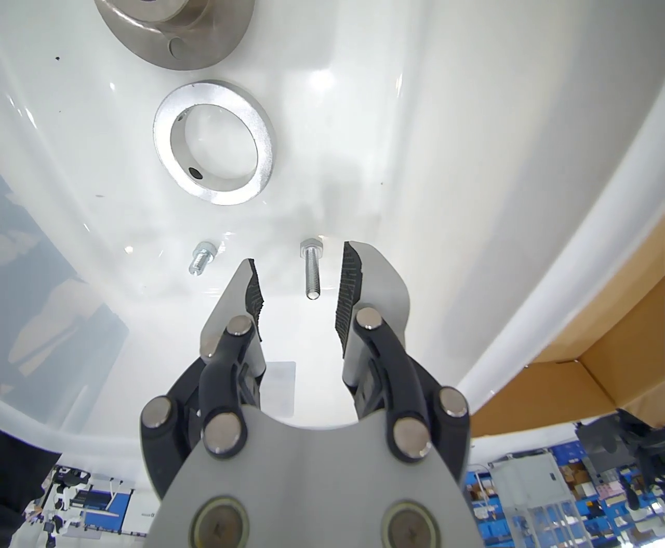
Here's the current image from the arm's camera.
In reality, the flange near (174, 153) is 5.0 cm wide.
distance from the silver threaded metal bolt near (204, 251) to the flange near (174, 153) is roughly 6.0 cm
